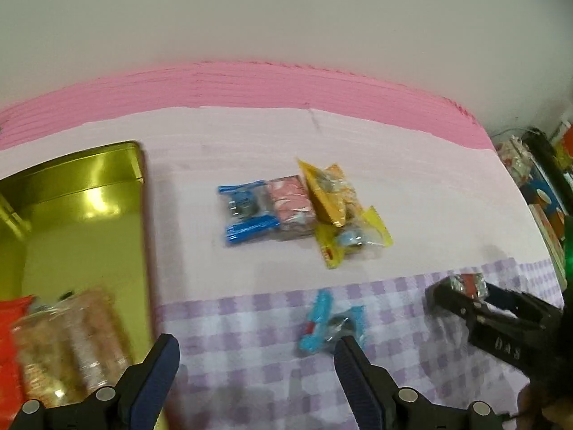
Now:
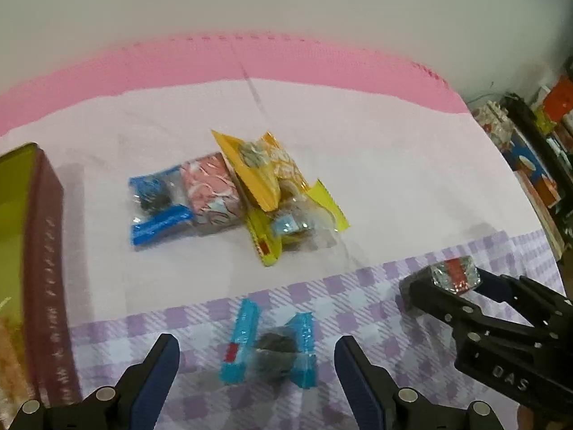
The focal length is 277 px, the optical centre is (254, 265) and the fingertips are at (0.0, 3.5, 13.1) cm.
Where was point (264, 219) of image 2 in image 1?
[330, 232]
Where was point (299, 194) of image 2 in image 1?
[358, 216]
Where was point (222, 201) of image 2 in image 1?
[303, 215]
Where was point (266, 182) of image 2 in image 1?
[336, 204]
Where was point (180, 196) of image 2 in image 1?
[267, 207]
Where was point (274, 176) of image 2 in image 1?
[342, 200]
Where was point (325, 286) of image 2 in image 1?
[372, 288]
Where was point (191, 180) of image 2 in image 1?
[277, 195]
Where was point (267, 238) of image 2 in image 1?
[332, 247]
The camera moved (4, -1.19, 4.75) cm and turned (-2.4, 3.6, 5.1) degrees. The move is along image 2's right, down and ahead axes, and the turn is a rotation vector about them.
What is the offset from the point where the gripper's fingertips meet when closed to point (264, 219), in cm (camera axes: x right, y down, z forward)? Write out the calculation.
Match in image 1: (330, 232)
Lens distortion: too large to triangulate
Estimated depth ≈ 17.6 cm
Right of the camera = (x − centre x) × depth ÷ focal length = (264 − 254) × 17.6 ÷ 277 = 0.6 cm
Down from the camera = (y − centre y) × depth ÷ focal length = (219 − 265) × 17.6 ÷ 277 = -2.9 cm
From the fingertips = (right, down, depth) − fingertips = (0.6, -2.9, 17.6) − (0.0, 3.5, 13.1) = (0.6, -6.4, 4.5) cm
Is that point where the fingertips would close? no
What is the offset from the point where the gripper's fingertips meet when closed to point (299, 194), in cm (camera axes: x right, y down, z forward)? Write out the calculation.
Match in image 1: (358, 216)
Lens distortion: too large to triangulate
Estimated depth ≈ 17.7 cm
Right of the camera = (x − centre x) × depth ÷ focal length = (299 − 254) × 17.7 ÷ 277 = 2.9 cm
Down from the camera = (y − centre y) × depth ÷ focal length = (194 − 265) × 17.7 ÷ 277 = -4.5 cm
From the fingertips = (right, down, depth) − fingertips = (2.9, -4.5, 17.7) − (0.0, 3.5, 13.1) = (2.9, -8.0, 4.6) cm
Is that point where the fingertips would close? no
